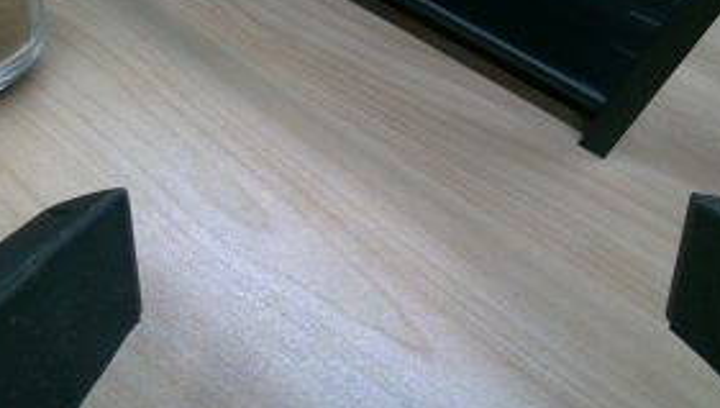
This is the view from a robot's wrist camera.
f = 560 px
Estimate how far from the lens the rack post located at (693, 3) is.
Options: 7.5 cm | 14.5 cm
14.5 cm
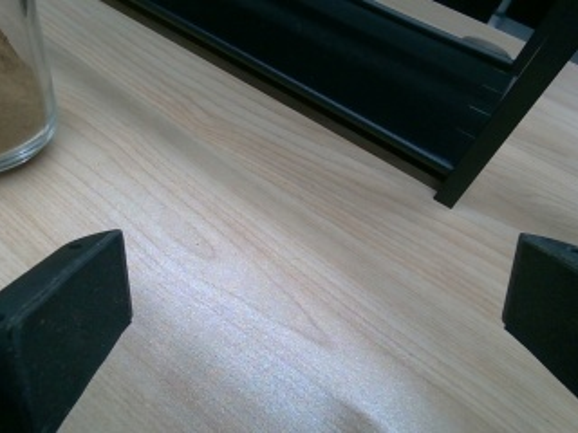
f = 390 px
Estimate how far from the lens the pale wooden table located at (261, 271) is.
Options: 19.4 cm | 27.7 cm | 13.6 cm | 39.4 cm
13.6 cm
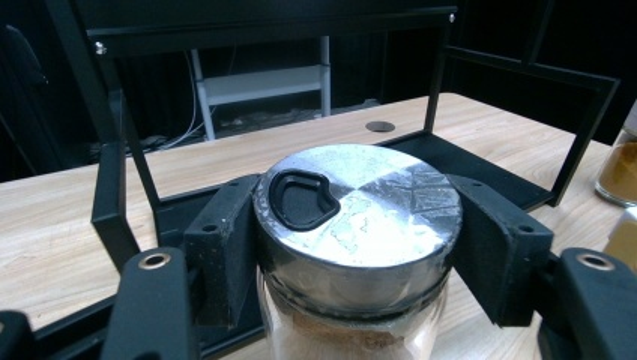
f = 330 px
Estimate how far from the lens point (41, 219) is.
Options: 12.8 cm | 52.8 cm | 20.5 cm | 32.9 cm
32.9 cm
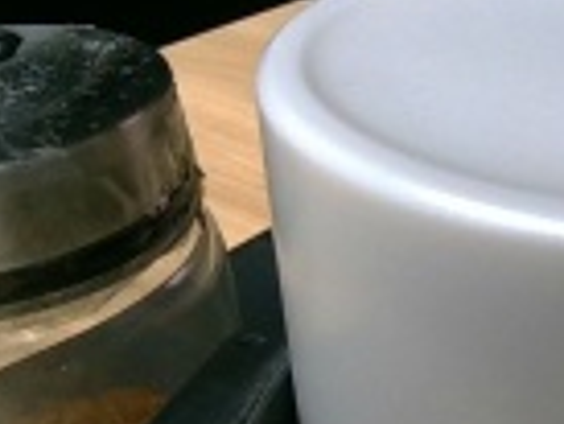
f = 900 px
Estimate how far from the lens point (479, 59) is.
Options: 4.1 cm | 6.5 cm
6.5 cm
